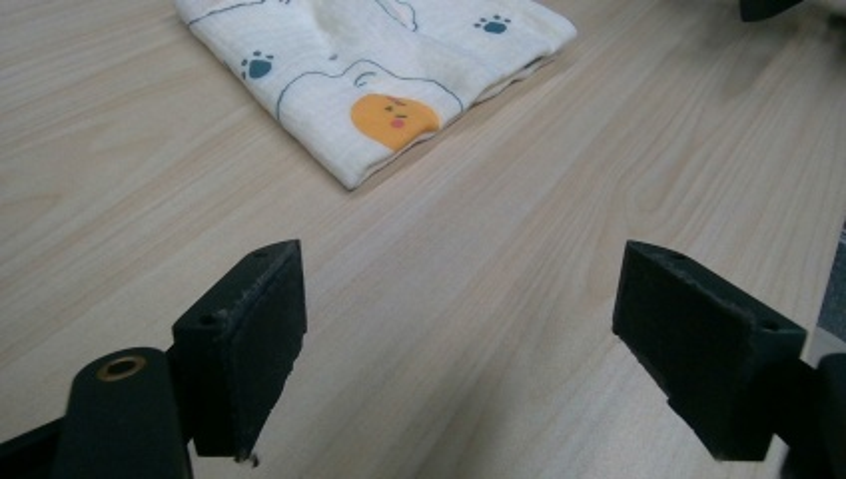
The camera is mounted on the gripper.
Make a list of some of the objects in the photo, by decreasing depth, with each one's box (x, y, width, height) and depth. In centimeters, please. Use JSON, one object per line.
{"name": "white patterned cloth", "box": [176, 0, 399, 190], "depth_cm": 18.9}
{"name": "black object", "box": [613, 241, 233, 238], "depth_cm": 8.1}
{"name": "black object", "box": [0, 241, 307, 238], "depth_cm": 6.4}

